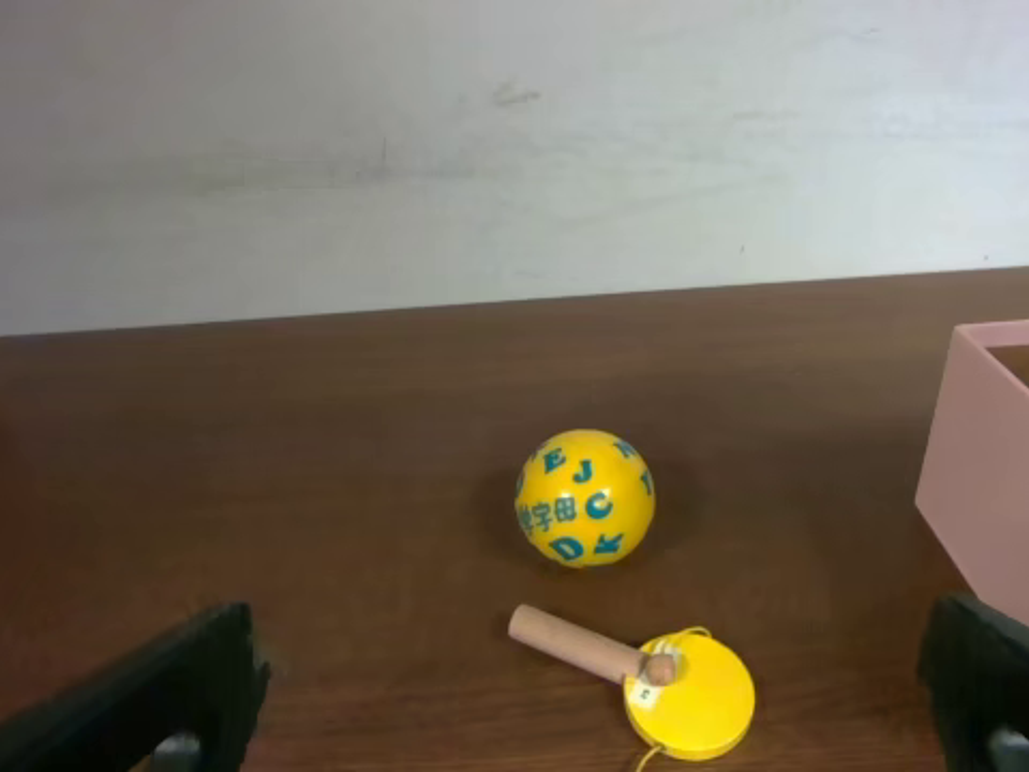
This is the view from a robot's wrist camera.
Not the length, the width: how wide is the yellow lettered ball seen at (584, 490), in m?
About 0.07 meters.
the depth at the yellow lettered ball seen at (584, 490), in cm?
About 32 centimeters.
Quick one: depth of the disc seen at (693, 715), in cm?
About 26 centimeters.
